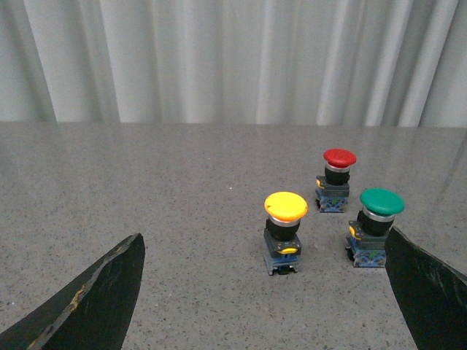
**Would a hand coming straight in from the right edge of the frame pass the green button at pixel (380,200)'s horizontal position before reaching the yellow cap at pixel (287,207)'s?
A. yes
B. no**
A. yes

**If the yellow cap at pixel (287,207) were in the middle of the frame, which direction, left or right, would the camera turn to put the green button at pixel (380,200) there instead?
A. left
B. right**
B. right

